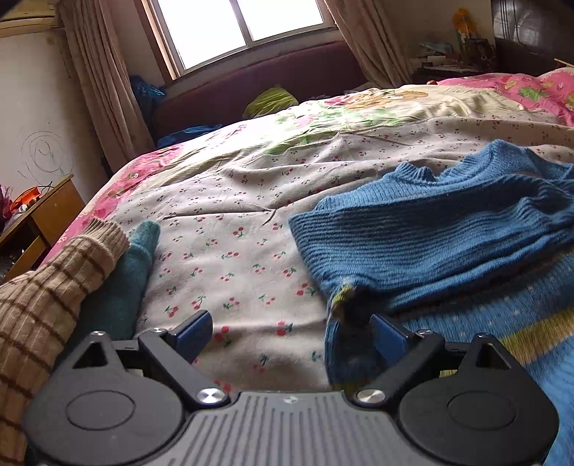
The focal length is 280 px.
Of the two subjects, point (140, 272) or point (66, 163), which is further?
point (66, 163)

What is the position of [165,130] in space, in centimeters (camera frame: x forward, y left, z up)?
(193.3, 96.8, 83.4)

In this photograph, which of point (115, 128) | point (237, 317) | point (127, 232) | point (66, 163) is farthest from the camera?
point (115, 128)

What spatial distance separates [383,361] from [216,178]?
0.425 metres

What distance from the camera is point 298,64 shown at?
5.655ft

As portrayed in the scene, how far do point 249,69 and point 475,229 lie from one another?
2.022 metres

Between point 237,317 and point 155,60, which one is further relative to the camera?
point 155,60

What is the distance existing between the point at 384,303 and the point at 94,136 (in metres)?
2.517

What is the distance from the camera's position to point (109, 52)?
1.486m

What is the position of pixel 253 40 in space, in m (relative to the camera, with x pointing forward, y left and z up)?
(1.837, 0.273, 1.590)

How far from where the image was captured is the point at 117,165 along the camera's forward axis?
1885mm

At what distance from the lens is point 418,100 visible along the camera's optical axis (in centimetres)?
62.6

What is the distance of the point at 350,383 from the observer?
133 millimetres

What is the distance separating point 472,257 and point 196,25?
255.8cm

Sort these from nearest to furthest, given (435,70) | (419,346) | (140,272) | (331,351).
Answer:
(419,346) → (331,351) → (140,272) → (435,70)

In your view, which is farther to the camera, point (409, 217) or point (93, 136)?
point (93, 136)

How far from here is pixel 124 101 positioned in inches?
67.02

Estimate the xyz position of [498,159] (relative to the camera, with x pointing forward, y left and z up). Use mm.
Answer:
(232, -235, 88)

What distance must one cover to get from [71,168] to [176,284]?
81.73 inches

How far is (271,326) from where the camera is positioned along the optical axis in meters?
0.189

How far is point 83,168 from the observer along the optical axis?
167.2 cm

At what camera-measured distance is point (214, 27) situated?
176.9cm

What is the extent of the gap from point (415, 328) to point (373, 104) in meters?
0.713
